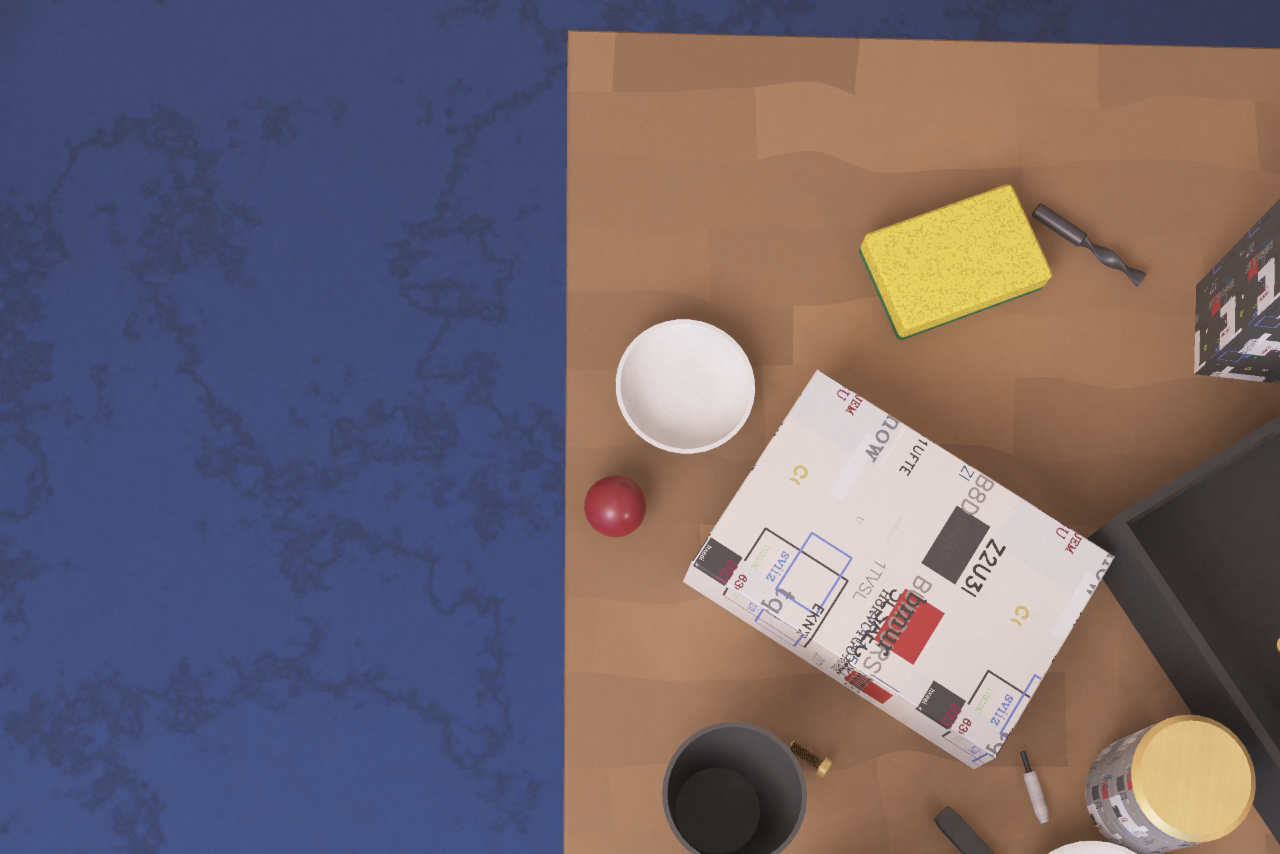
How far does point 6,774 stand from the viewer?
214.4 cm

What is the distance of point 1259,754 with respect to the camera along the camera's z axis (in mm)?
1304

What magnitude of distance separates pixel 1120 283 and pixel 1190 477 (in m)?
0.171

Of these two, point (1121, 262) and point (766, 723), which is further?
point (1121, 262)

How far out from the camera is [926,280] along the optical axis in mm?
1407

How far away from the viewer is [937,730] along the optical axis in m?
1.317

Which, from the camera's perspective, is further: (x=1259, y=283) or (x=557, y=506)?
(x=557, y=506)

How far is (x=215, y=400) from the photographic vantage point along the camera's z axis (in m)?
2.261

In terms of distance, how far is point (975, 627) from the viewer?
1.310 meters

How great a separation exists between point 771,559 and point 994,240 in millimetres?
277

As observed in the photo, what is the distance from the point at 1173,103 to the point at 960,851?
53.9 cm

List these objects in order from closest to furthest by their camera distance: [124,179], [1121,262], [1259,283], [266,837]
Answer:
[1259,283] < [1121,262] < [266,837] < [124,179]

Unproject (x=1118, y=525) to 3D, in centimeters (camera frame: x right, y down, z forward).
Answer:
(29.5, 6.1, 132.1)

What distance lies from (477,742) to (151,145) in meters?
0.743

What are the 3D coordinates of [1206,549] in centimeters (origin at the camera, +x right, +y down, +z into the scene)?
(37.0, 8.0, 139.6)

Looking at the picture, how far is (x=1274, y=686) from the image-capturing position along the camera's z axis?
4.511ft

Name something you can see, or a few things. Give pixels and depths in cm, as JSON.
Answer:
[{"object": "box", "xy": [899, 570], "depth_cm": 131.6}, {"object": "ball", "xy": [615, 506], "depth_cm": 134.0}]

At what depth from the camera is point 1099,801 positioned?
1316 mm
